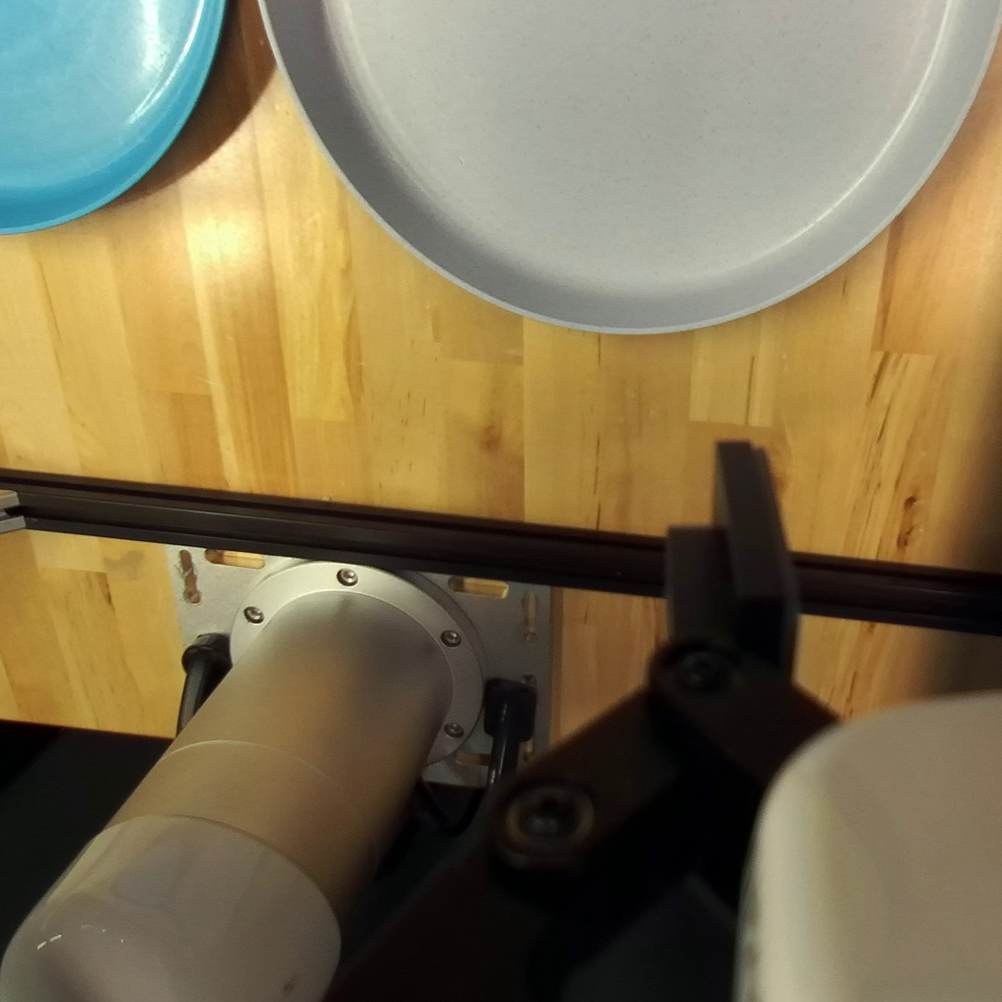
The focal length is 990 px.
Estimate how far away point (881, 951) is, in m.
0.06
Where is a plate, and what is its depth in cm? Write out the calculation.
Pixel: (635, 158)
Opposite edges: (337, 166), (933, 166)
Span in the image = 933 − 337 = 596 px
Physical span ≈ 21.4 cm
Depth = focal length × physical span ÷ span in the image = 990 × 21.4 ÷ 596 = 35.5 cm
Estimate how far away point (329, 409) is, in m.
0.43
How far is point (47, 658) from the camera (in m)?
0.52
